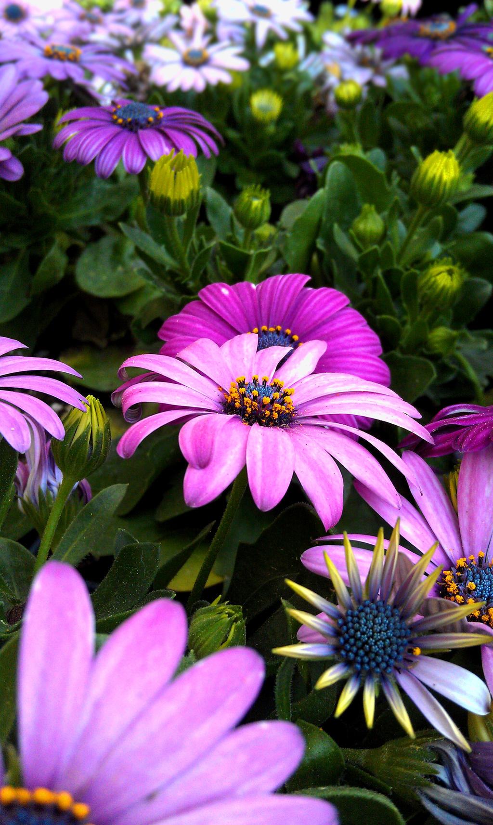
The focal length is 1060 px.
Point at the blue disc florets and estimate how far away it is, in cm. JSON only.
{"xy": [373, 638], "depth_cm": 20.2}
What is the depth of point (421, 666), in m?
0.204
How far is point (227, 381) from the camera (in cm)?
24.8
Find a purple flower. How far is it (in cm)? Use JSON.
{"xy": [263, 421], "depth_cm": 23.9}
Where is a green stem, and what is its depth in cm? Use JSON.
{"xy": [219, 536], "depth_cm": 24.0}
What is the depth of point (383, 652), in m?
0.203
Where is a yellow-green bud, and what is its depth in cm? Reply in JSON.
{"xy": [83, 440], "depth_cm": 23.0}
